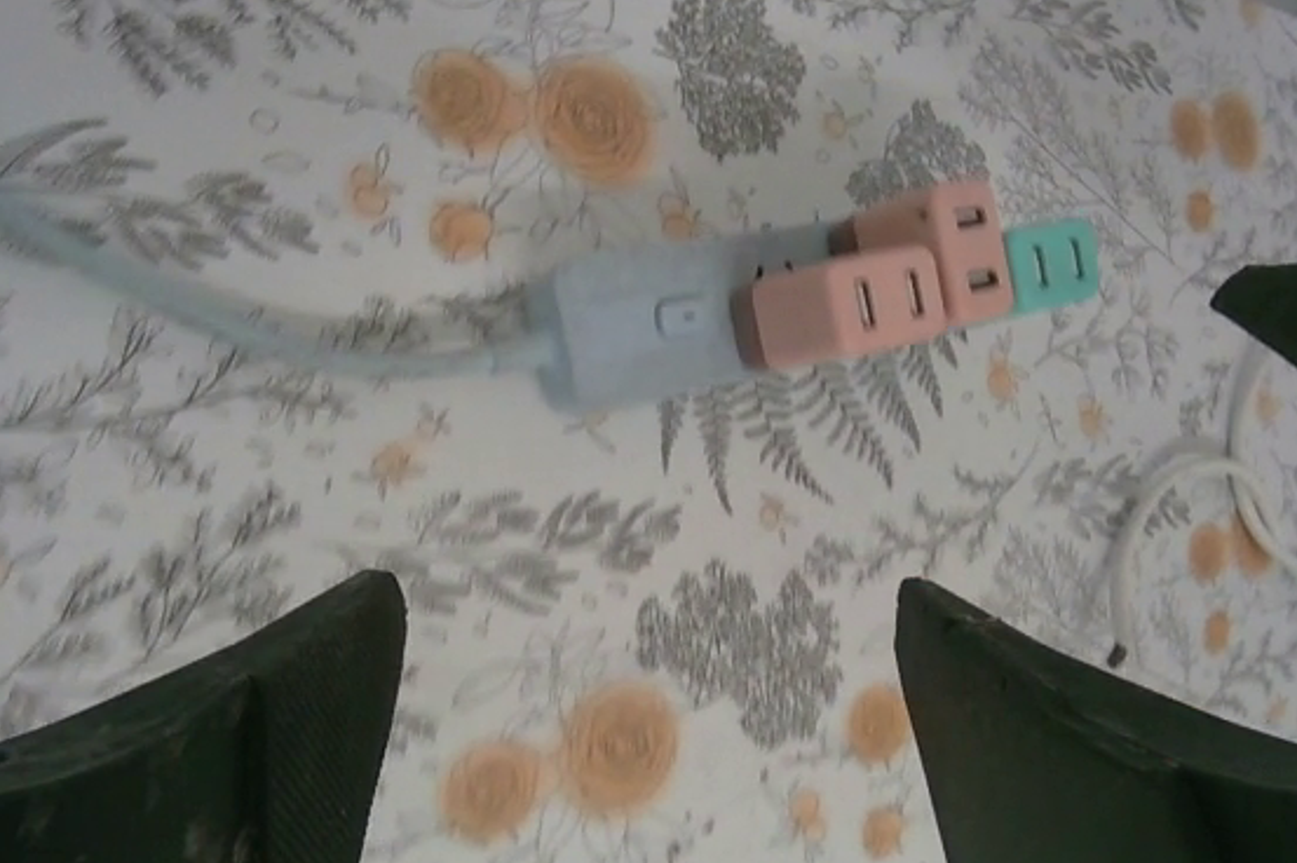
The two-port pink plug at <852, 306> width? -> 0.025 m
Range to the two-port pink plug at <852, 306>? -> 0.238 m
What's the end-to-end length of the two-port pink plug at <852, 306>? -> 0.058 m
